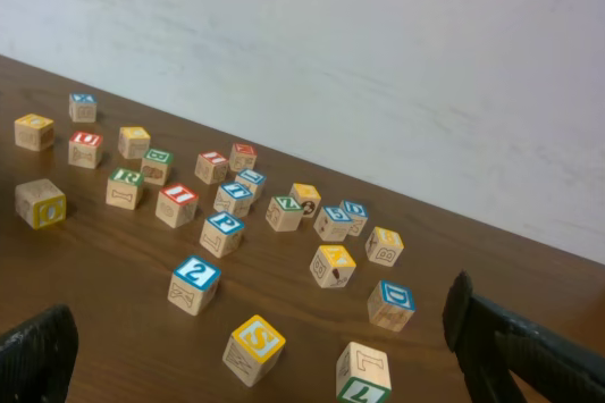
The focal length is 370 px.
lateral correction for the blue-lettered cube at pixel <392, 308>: Right
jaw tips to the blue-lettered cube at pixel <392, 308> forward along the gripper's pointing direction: 186 mm
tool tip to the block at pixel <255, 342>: 171 mm
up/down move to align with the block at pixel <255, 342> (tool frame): 125 mm down
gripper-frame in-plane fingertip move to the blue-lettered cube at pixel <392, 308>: 122 mm right and 155 mm down
